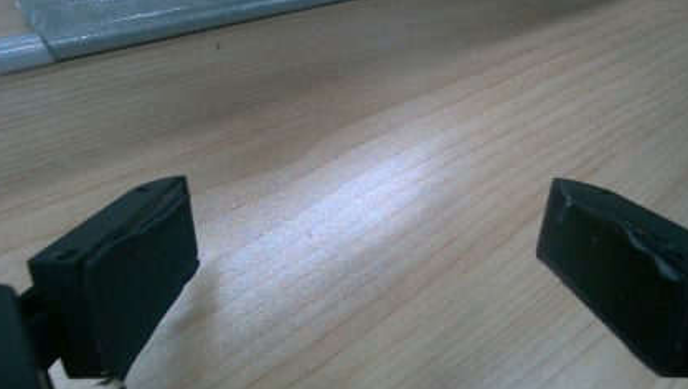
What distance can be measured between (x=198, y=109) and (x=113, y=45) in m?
0.047

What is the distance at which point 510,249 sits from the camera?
143 mm

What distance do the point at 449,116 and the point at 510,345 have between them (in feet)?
0.337

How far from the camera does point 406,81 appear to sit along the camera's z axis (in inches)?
7.00

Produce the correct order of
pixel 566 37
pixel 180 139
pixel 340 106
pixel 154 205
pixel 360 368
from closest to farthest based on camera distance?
pixel 154 205
pixel 360 368
pixel 180 139
pixel 340 106
pixel 566 37

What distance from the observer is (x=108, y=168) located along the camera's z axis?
124mm

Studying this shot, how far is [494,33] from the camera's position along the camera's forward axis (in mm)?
214

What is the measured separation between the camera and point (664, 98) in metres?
0.218

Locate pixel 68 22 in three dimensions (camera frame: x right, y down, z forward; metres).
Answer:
(-0.112, -0.070, 0.143)

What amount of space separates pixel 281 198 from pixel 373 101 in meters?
0.067

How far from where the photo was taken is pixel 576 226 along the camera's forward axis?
0.079m

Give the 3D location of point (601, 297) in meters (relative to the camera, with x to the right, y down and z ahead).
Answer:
(0.054, 0.022, 0.075)

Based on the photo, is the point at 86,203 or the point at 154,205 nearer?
the point at 154,205

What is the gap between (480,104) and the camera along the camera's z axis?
18.1 cm

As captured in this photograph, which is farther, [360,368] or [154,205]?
[360,368]

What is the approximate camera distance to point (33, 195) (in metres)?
0.115

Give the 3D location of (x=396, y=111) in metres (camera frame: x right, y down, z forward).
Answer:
(0.025, -0.039, 0.167)

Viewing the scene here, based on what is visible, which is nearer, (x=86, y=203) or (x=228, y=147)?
(x=86, y=203)

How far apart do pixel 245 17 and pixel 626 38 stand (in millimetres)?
253

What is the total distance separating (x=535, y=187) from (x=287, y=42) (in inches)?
5.32

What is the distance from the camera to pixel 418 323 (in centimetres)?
12.1

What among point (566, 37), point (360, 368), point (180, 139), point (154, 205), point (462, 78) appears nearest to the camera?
point (154, 205)

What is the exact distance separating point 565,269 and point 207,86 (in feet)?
0.471
